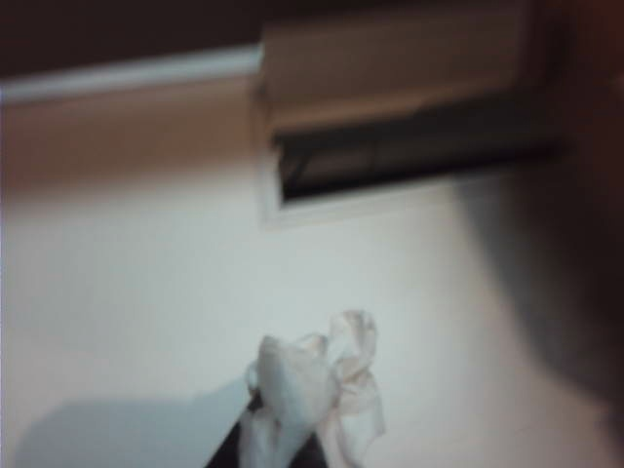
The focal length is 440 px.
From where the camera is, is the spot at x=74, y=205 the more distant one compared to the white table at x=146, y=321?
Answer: Yes
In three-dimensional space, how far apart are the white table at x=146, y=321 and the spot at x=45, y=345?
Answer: Approximately 50mm
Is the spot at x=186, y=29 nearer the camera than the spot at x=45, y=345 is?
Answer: No
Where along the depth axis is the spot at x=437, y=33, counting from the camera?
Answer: Approximately 311mm
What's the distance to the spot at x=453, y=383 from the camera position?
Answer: Approximately 211mm
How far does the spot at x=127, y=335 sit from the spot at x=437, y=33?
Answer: Approximately 276mm
